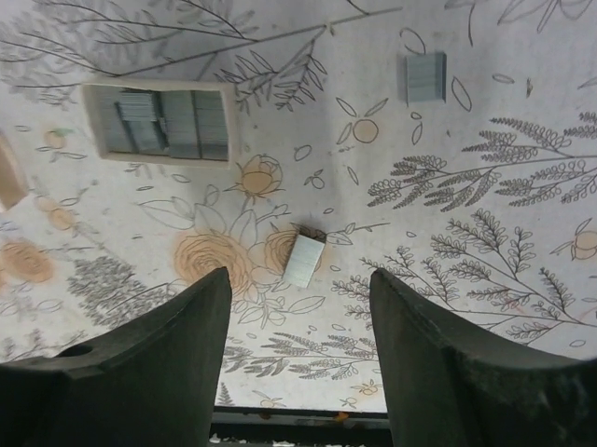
[request] The spot at pixel [478, 42] is how far from the camera? No need to be exact. Spell it out.
[reply] Five inches.
[request] How much distance separates the camera from the spot at pixel [31, 22]? No need to be exact. Spell it out.
[reply] Six inches.
[request] Looking at this photo, what's the depth of the spot at pixel [293, 191]? No need to be exact. Spell it out.
[reply] Seven inches.
[request] What's farther from the viewpoint: the spot at pixel [569, 160] or the spot at pixel [242, 300]?
[reply] The spot at pixel [242, 300].
[request] What distance separates the spot at pixel [437, 194] from the camera? No need to be exact. Spell it out.
[reply] Six inches.
[request] How far back from the lens is the spot at pixel [277, 111]? No need to be exact. Spell it out.
[reply] Six inches.
[request] Can you measure the spot at pixel [569, 160] to the spot at pixel [478, 42]? No need to be exact. Spell it out.
[reply] Two inches.
